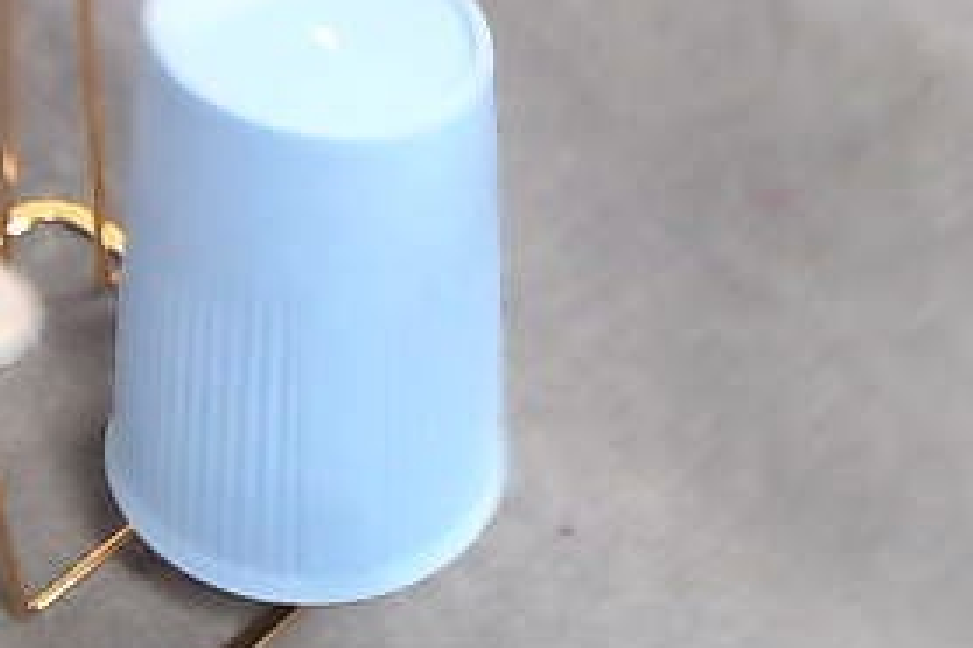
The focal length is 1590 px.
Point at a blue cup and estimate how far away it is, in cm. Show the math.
Pixel: (309, 446)
Edge pixels: (127, 264), (498, 264)
Span in the image = 498 - 127 = 371 px
Actual span ≈ 6.6 cm
Depth = focal length · actual span / span in the image = 1590 · 6.6 / 371 = 28.3 cm
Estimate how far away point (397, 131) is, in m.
0.253
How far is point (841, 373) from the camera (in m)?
0.460
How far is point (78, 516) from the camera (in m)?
0.371
